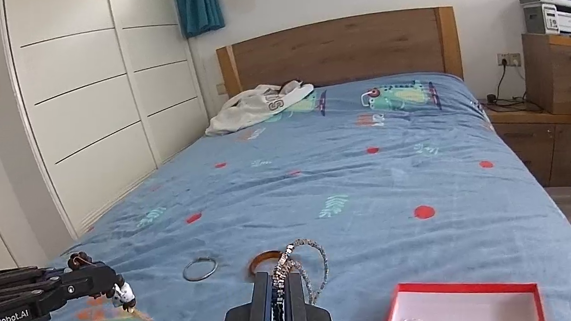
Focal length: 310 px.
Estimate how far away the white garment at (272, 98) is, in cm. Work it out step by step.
Physical size ~ 61.1 cm
Endpoints: (210, 123), (310, 83)
Size in pixels = sqrt((310 - 210)**2 + (123 - 83)**2) = 108 px
Depth = focal length * physical size / size in pixels = 310 * 61.1 / 108 = 175.4 cm
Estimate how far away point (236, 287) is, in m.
0.507
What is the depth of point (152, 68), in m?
1.728
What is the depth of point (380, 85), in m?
1.410
